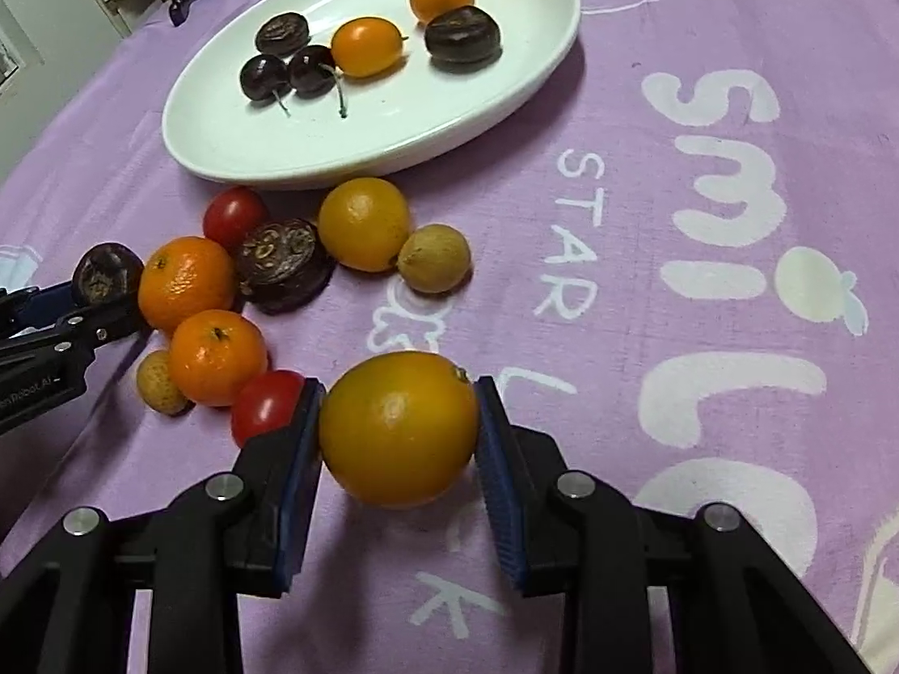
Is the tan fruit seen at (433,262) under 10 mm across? No.
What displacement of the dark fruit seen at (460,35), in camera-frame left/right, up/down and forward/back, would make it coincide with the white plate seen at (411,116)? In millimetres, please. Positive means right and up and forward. (-25, -44, +4)
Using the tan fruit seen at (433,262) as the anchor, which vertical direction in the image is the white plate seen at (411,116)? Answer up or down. up
